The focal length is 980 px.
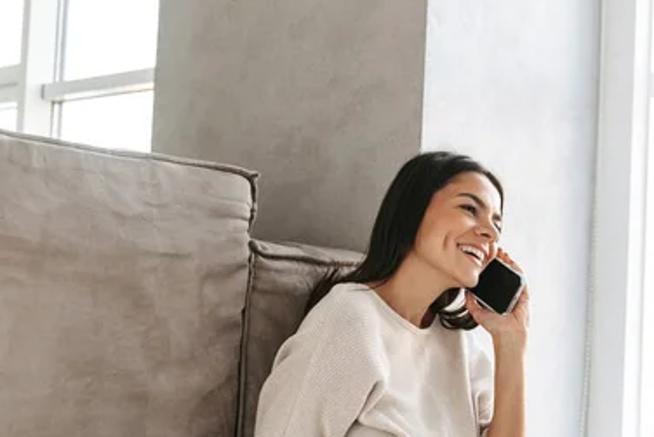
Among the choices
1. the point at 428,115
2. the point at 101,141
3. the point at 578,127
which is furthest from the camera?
the point at 101,141

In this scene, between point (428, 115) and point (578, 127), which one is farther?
point (578, 127)

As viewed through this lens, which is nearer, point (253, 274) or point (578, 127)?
point (253, 274)

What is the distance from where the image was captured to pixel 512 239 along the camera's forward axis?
1898mm

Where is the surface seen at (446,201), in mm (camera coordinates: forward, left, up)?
(1433, -173, 25)

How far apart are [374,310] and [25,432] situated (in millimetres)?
487

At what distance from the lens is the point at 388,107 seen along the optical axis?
1765 mm

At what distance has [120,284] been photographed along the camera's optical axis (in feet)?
4.25

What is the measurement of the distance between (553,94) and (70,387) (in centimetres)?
121

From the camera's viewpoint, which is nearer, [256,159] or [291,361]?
[291,361]

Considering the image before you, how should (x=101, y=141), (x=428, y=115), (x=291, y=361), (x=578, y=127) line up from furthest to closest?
(x=101, y=141)
(x=578, y=127)
(x=428, y=115)
(x=291, y=361)

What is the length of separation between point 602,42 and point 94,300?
136 centimetres

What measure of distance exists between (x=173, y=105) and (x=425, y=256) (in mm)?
951

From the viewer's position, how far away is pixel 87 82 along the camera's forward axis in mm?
2781

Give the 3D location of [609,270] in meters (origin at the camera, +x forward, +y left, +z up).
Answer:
(2.09, -0.60, -0.11)

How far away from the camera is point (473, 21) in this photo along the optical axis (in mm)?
1829

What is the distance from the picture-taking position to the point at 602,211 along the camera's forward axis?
211 centimetres

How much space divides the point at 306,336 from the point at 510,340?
0.36 metres

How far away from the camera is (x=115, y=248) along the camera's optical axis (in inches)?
50.7

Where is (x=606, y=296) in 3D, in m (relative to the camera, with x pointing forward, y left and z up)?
(2.09, -0.59, -0.17)

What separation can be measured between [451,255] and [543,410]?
2.27ft

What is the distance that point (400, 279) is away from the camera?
1436 millimetres

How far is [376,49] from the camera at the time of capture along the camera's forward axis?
1.79 m
